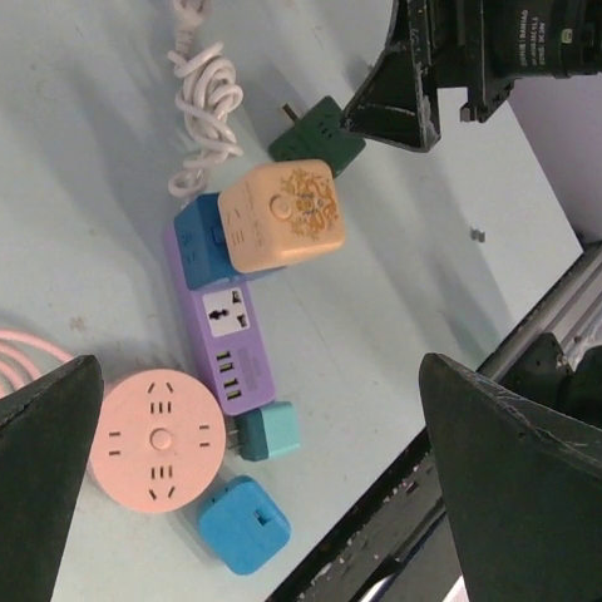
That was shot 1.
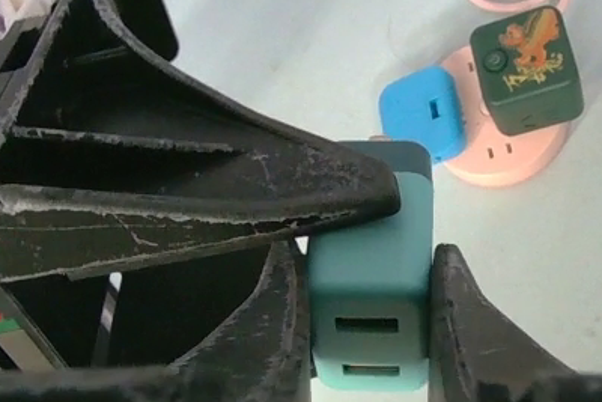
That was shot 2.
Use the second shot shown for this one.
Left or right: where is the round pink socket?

right

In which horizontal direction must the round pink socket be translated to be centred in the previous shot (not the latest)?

right

